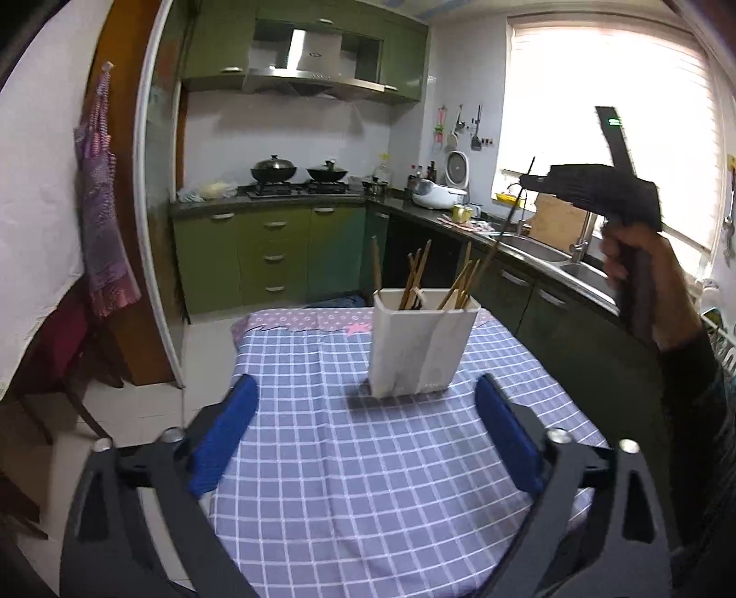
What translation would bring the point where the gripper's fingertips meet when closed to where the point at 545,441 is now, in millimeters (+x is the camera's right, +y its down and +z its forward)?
(59, 11, -60)

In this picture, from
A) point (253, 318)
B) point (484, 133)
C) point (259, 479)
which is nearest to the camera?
point (259, 479)

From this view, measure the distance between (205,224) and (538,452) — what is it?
176.8 cm

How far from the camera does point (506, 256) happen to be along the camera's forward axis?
98.7 centimetres

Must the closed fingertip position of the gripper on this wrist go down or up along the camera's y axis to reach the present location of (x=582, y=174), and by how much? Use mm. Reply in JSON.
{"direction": "up", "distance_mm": 141}

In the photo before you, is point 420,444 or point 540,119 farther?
point 540,119

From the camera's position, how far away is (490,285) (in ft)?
3.575

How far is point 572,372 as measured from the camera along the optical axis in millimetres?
769

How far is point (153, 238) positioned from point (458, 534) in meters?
1.458

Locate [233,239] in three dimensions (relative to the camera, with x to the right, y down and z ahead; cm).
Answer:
(-79.9, -37.6, 157.0)

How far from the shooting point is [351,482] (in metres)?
0.290

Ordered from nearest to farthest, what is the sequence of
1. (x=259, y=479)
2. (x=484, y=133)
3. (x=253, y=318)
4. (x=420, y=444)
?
1. (x=259, y=479)
2. (x=420, y=444)
3. (x=253, y=318)
4. (x=484, y=133)

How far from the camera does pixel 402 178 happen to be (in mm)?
2193

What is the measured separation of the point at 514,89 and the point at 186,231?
2183 mm

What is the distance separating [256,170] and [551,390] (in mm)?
1895

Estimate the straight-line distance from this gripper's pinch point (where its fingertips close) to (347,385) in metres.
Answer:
0.329

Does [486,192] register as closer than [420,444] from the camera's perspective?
No

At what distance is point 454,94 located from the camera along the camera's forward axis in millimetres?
1599

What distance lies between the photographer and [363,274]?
82.70 inches

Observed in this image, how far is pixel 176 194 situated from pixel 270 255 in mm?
795

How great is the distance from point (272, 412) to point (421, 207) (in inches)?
63.79

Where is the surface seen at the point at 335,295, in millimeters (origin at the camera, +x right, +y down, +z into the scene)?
(-225, -49, 2136)

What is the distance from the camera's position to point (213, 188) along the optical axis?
5.066 ft

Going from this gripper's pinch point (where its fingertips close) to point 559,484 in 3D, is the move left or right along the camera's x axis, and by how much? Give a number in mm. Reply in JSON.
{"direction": "right", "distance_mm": 52}

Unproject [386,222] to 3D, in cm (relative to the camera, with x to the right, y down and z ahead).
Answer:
(13.1, -49.0, 170.7)

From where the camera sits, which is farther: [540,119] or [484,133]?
[484,133]

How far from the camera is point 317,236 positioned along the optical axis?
182.6 centimetres
